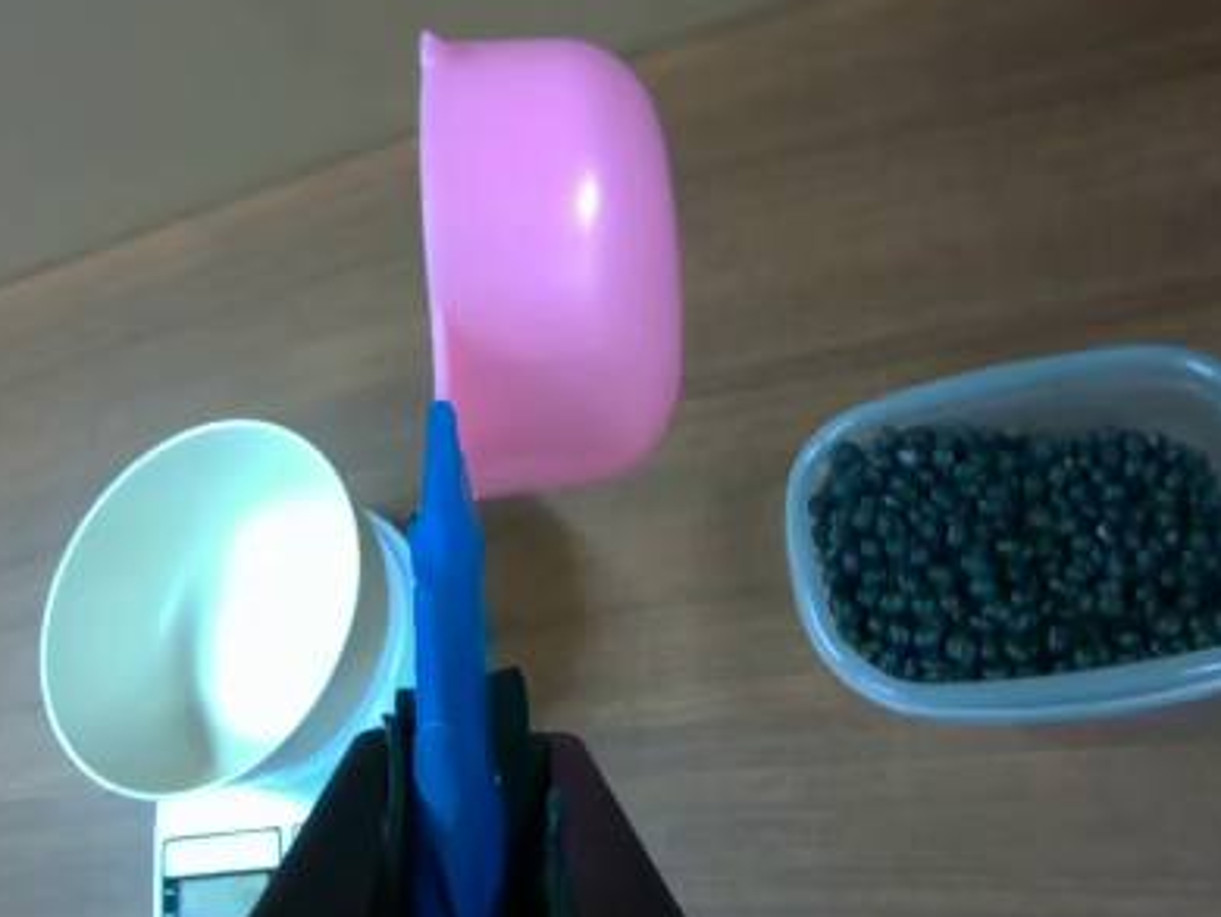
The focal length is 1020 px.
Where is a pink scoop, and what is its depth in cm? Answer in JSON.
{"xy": [552, 245], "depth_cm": 12.0}
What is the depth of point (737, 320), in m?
0.50
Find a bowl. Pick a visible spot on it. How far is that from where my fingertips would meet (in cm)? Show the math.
Where the fingertips would meet: pixel (472, 784), depth ~ 9.5 cm
Bowl: pixel (1169, 392), depth ~ 35.3 cm
Ahead = object depth - fingertip depth = 35.3 - 9.5 = 25.8 cm
Right of the fingertips ~ 24.4 cm
Down from the fingertips ~ -4.1 cm
Distance = sqrt(ahead**2 + right**2 + down**2) = sqrt(25.8**2 + 24.4**2 + (-4.1)**2) = 35.7 cm
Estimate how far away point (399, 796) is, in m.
0.08
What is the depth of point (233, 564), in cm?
51.3
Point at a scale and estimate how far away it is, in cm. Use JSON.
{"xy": [223, 830], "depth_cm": 47.5}
